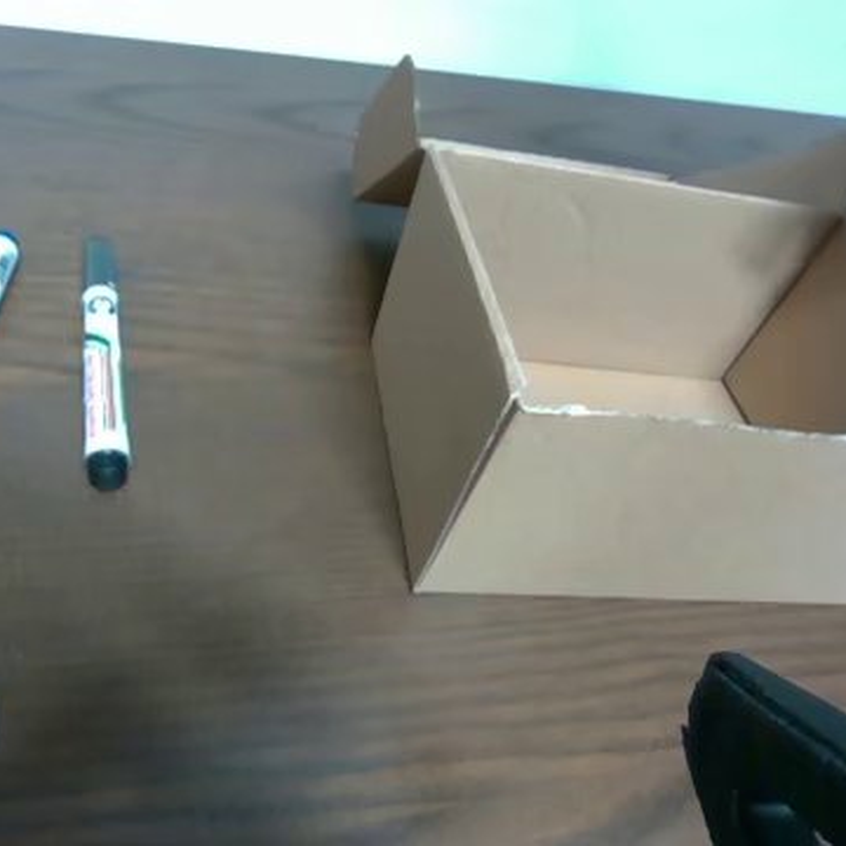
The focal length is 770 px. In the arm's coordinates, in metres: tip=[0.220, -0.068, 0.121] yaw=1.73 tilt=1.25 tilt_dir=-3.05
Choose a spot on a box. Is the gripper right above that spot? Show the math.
Box: at (680, 504)
Going straight down, the gripper lands: below the image
Offset right in the image ≈ 0.130 m
Offset up in the image ≈ 0.111 m
Image right, in the arm's axes = (cos(yaw), sin(yaw)) = (cos(1.73), sin(1.73)) = (-0.159, 0.987)
Image up, in the arm's axes = (-sin(yaw), cos(yaw)) = (-0.987, -0.159)
Move = offset right × image right + offset up × image up = 0.130 × (-0.159, 0.987) + 0.111 × (-0.987, -0.159) = (-0.130, 0.111) m
Goal = tip + move = (0.220, -0.068) + (-0.130, 0.111) = (0.090, 0.043) m
Distance to move = √((-0.130)² + 0.111²) = 0.171 m
Lined up (within 0.02 m)? 0.171 ≥ 0.02, so no
